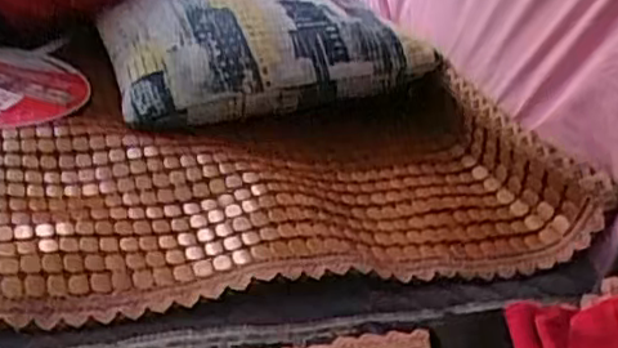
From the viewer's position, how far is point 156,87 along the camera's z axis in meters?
0.97

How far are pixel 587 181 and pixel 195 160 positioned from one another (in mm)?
424

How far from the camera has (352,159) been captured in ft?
3.15

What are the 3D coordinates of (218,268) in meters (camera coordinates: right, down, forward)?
(-0.084, 0.087, 0.730)

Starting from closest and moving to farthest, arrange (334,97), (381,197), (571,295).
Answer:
(571,295) → (381,197) → (334,97)

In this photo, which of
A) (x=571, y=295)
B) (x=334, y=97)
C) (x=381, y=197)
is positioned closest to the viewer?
(x=571, y=295)

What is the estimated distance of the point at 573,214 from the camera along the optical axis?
85.3 centimetres

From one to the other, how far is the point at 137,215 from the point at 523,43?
18.73 inches

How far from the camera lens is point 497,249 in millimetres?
853

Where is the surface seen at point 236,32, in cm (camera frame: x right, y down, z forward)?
(-9.5, -18.4, 103.1)

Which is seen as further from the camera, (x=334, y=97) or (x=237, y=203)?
(x=334, y=97)

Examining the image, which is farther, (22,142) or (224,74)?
(224,74)

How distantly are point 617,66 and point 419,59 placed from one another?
0.906ft

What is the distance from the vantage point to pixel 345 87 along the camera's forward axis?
39.86 inches

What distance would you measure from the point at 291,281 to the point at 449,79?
41.1cm

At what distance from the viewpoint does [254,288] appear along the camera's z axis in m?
0.71

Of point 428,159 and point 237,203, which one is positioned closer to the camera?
point 237,203

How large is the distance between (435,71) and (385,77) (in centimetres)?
6.4

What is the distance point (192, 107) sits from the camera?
38.30 inches

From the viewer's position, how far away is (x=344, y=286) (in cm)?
74.3

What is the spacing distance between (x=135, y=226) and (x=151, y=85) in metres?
0.25

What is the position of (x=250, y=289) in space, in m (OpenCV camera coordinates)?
(-0.053, 0.104, 0.714)

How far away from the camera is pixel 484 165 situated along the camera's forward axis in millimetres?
971
